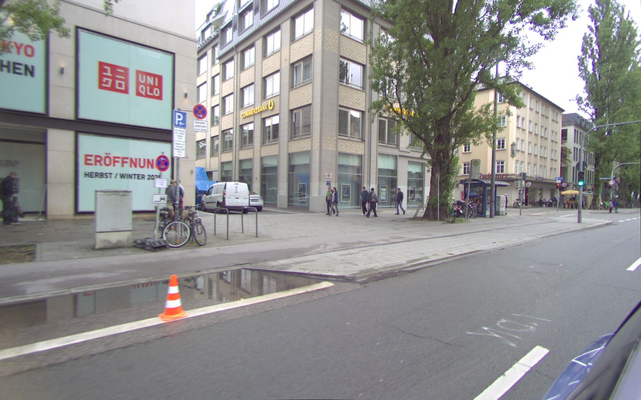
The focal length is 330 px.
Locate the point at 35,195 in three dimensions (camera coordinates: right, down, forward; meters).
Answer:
(-12.14, -0.01, 14.33)

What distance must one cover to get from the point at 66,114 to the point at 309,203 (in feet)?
46.0

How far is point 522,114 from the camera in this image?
4440 centimetres

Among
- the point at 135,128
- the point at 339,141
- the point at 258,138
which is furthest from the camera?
the point at 258,138

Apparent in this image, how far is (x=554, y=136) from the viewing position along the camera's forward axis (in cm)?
5324

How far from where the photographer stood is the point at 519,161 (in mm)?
44585

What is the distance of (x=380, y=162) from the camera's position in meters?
26.3

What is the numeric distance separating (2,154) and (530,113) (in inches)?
2146

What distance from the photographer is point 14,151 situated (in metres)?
13.8

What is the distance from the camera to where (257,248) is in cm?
857

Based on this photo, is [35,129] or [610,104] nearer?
[35,129]

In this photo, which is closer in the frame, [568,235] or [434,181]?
[568,235]

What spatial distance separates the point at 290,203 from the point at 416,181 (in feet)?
41.0

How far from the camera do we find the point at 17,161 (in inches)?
549

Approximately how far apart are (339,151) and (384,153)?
4927 mm

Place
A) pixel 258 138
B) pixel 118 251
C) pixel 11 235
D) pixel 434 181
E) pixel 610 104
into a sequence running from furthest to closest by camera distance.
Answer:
pixel 610 104, pixel 258 138, pixel 434 181, pixel 11 235, pixel 118 251

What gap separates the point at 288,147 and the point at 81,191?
13.9 meters

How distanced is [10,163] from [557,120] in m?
66.5

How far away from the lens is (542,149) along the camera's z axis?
1943 inches

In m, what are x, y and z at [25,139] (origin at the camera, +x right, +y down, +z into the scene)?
(-12.34, -2.34, 14.07)

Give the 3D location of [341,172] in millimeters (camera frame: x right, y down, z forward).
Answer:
(1781, -1616, 23916)

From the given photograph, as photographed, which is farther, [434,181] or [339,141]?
[339,141]

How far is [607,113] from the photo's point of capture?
41125mm
